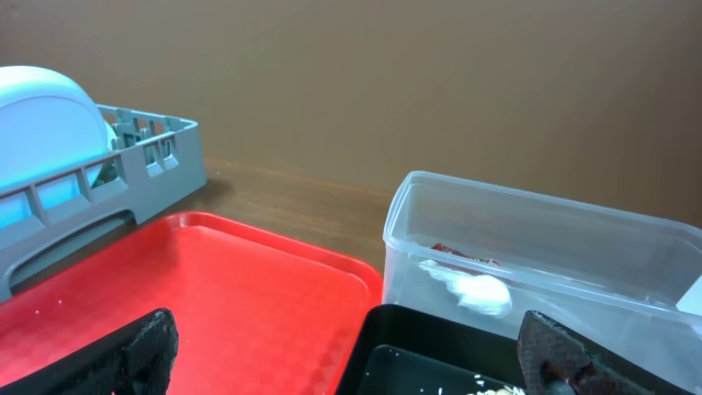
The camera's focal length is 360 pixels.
Query: Under 5 in from my fingertips to the red tray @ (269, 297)?
Result: No.
